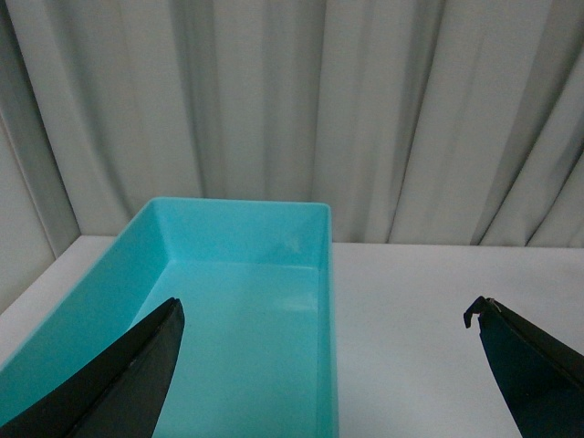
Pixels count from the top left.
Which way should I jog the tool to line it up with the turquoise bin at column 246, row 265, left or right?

Easy: left.

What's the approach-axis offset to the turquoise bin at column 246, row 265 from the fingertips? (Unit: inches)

Approximately 13.7 inches.

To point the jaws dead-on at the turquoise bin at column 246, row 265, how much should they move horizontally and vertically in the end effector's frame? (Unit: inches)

You'd move 2.9 inches left and 9.6 inches down.

